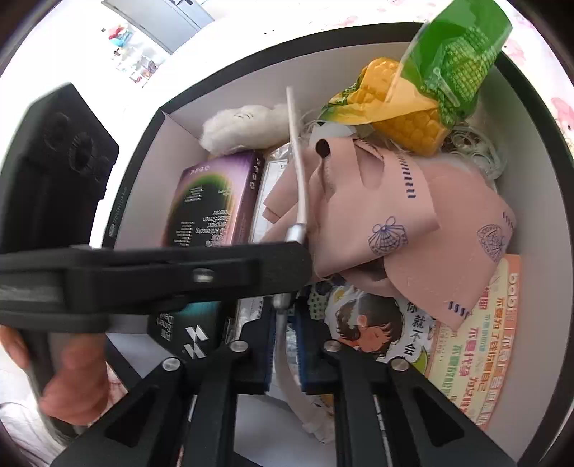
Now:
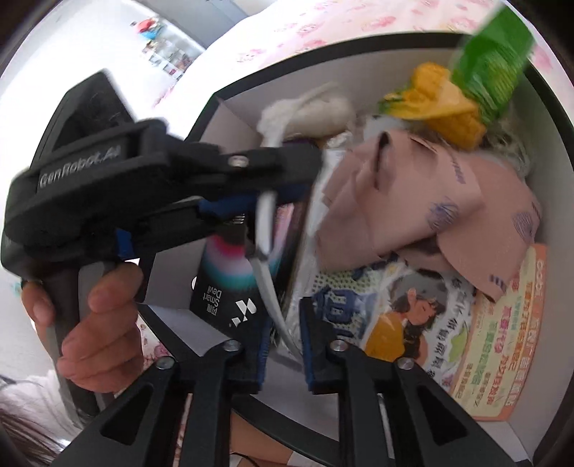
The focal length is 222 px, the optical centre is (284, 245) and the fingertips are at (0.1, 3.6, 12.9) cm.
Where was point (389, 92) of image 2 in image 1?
[336, 94]
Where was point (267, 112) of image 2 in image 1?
[209, 125]
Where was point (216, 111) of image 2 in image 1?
[161, 126]
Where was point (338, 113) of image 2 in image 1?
[283, 121]
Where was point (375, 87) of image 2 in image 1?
[323, 89]
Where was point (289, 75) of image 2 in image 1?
[232, 83]
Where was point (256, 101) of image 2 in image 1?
[199, 112]
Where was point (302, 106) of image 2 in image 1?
[243, 116]
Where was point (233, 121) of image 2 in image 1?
[179, 133]
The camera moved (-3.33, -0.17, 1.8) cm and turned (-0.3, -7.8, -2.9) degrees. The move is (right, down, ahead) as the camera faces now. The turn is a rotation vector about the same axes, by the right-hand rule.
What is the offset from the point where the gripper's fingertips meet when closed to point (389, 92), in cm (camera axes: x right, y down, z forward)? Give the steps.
In image 1: (336, 94)
Lens distortion: too large to triangulate
Depth by eye ≈ 14.9 cm
Right of the camera ≈ 9.5 cm
Down from the camera ≈ -13.9 cm
From the fingertips = (right, down, depth) − fingertips = (9.5, -13.9, 14.9) − (0.1, 3.6, 12.9) = (9.4, -17.5, 2.0) cm
Is that point where the fingertips would close? no
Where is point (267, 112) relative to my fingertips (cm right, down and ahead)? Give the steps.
In image 1: (209, 125)
Lens distortion: too large to triangulate
Depth by eye ≈ 19.6 cm
Right of the camera ≈ -1.7 cm
Down from the camera ≈ -13.5 cm
From the fingertips = (right, down, depth) − fingertips = (-1.7, -13.5, 19.6) − (0.1, 3.6, 12.9) = (-1.8, -17.1, 6.7) cm
Is that point where the fingertips would close? no
